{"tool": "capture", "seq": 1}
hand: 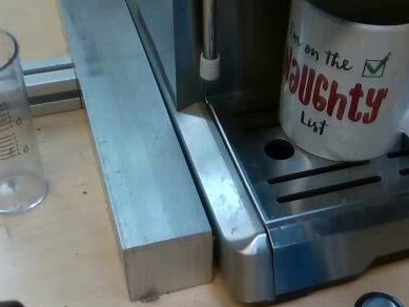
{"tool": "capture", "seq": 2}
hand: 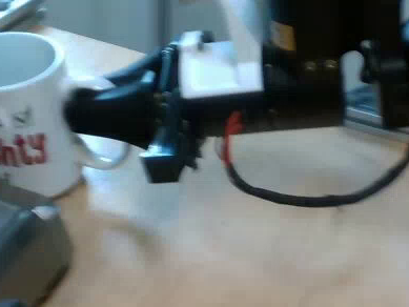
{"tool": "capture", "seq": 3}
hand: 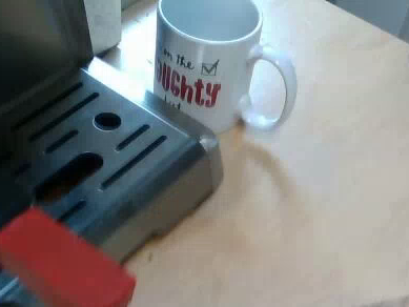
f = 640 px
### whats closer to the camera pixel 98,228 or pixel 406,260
pixel 98,228

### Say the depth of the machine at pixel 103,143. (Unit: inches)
17.0

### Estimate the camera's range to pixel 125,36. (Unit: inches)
24.1

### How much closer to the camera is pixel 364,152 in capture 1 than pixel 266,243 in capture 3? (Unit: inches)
3.2

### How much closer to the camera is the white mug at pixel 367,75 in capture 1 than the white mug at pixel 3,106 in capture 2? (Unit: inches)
2.9

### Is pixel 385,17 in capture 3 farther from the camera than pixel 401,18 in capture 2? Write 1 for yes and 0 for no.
1

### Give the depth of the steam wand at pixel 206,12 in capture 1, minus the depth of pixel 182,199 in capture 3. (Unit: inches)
-2.6

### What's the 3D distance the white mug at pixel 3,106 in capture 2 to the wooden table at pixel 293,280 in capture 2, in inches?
8.6

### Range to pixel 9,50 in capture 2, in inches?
18.5

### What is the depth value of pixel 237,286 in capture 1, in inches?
14.1

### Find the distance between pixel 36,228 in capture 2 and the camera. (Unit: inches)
14.7

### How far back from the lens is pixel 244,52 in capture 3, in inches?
19.0

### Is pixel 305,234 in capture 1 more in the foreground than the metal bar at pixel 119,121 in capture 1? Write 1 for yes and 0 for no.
1

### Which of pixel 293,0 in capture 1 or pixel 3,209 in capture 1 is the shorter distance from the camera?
pixel 293,0 in capture 1

